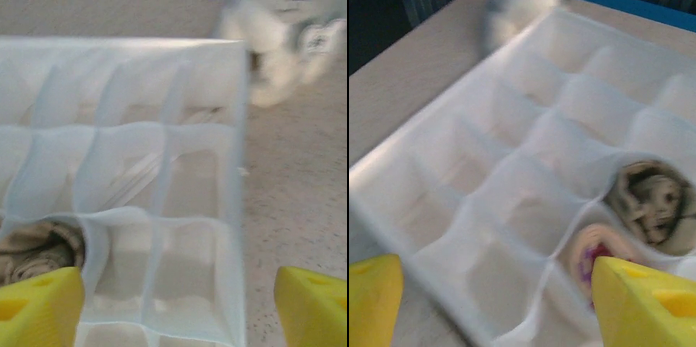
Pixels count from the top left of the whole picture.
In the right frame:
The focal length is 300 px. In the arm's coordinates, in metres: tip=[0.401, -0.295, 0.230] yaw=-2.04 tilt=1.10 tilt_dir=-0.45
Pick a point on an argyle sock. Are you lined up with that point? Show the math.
Argyle sock: at (655, 205)
Where the gripper would land if lowered vertically: (507, 342)
Gap right in the image: about 0.118 m
Gap up in the image: about 0.086 m
Image right, in the arm's axes = (cos(yaw), sin(yaw)) = (cos(-2.04), sin(-2.04)) = (-0.452, -0.892)
Image up, in the arm's axes = (-sin(yaw), cos(yaw)) = (0.892, -0.452)
Move = gap right * image right + gap up * image up = 0.118 * (-0.452, -0.892) + 0.086 * (0.892, -0.452) = (0.023, -0.144) m
Target = tip + move = (0.401, -0.295) + (0.023, -0.144) = (0.424, -0.439) m
Distance to move = sqrt(0.023^2 + (-0.144)^2) = 0.146 m
Lined up (within 0.02 m)? 0.146 >= 0.02, so no
